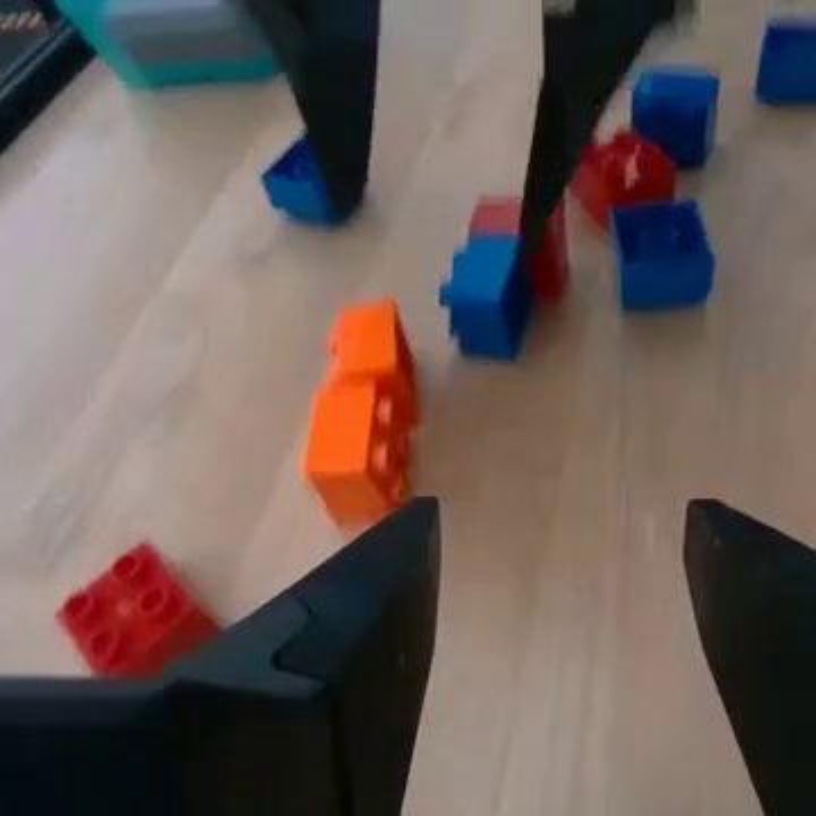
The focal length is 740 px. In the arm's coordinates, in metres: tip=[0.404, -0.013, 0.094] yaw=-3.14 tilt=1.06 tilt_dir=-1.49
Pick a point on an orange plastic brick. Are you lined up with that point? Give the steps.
Orange plastic brick: pixel (359, 418)
Going straight down, the gripper lands at: (586, 740)
Offset right in the picture ~ -0.059 m
Offset up in the picture ~ 0.082 m
Picture right, in the arm's axes = (cos(yaw), sin(yaw)) = (cos(-3.14), sin(-3.14)) = (-1.000, -0.002)
Picture up, in the arm's axes = (-sin(yaw), cos(yaw)) = (0.002, -1.000)
Move = offset right * picture right + offset up * picture up = -0.059 * (-1.000, -0.002) + 0.082 * (0.002, -1.000) = (0.059, -0.082) m
New position = tip + move = (0.404, -0.013) + (0.059, -0.082) = (0.463, -0.095) m
Length of the move = sqrt(0.059**2 + (-0.082)**2) = 0.101 m
Lined up (within 0.02 m)? 0.101 >= 0.02, so no
